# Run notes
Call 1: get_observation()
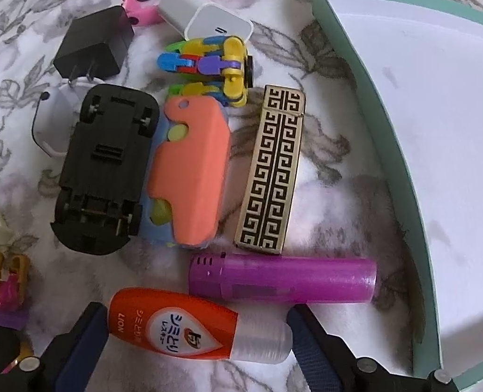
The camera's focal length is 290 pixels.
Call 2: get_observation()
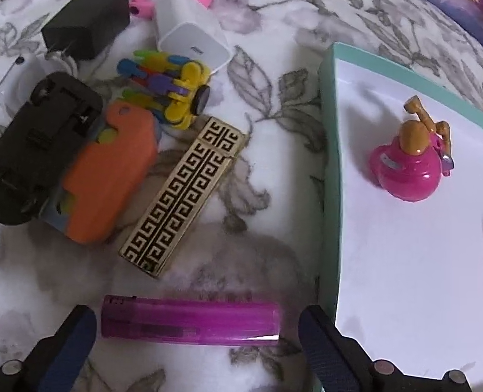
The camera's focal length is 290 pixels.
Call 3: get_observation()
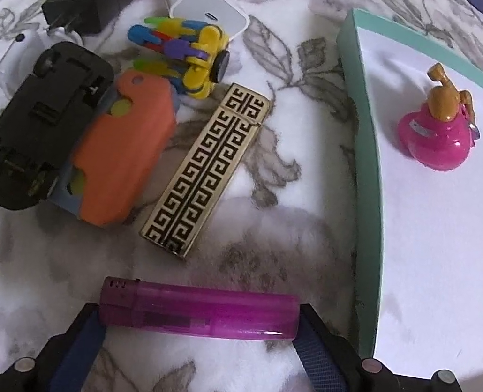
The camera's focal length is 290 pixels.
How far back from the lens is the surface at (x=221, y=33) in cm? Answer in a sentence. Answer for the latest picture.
The surface at (x=221, y=33) lies at roughly 11.4 cm from the camera.
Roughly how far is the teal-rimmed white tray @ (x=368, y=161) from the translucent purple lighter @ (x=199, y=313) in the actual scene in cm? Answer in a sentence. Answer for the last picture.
The segment joining the teal-rimmed white tray @ (x=368, y=161) and the translucent purple lighter @ (x=199, y=313) has a length of 9.3 cm.
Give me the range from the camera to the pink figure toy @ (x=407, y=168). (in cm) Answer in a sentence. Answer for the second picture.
The camera sees the pink figure toy @ (x=407, y=168) at a depth of 12.7 cm.
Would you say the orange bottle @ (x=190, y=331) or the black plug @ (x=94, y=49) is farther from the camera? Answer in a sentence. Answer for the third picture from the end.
Ranking the orange bottle @ (x=190, y=331) and the black plug @ (x=94, y=49) by depth, the farther comes out as the black plug.
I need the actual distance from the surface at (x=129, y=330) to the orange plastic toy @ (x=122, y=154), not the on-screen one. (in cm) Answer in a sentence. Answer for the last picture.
Taking depth into account, the surface at (x=129, y=330) and the orange plastic toy @ (x=122, y=154) are 7.3 cm apart.
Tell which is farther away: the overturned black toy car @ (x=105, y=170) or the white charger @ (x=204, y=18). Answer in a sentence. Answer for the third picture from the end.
Between the overturned black toy car @ (x=105, y=170) and the white charger @ (x=204, y=18), the object deeper in the scene is the white charger.
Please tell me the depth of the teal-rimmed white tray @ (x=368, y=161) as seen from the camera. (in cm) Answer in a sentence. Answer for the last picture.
The range from the camera to the teal-rimmed white tray @ (x=368, y=161) is 11.7 cm.
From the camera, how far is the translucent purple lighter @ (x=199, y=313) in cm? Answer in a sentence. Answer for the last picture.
The translucent purple lighter @ (x=199, y=313) has a depth from the camera of 9.8 cm.
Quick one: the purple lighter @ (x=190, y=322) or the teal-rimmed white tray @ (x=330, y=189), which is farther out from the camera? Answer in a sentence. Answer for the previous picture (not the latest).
Between the teal-rimmed white tray @ (x=330, y=189) and the purple lighter @ (x=190, y=322), the more distant from the lens is the teal-rimmed white tray.
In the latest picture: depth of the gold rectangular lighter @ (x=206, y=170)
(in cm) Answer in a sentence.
From where the picture was taken, the gold rectangular lighter @ (x=206, y=170) is about 11.2 cm away.
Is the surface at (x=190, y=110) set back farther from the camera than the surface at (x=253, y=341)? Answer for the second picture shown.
Yes
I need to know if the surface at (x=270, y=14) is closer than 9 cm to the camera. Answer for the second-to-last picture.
No
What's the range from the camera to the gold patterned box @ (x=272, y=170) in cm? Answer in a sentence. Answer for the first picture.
The gold patterned box @ (x=272, y=170) is at a depth of 12.2 cm.
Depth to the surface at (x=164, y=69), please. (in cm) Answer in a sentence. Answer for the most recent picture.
The camera is separated from the surface at (x=164, y=69) by 11.6 cm.
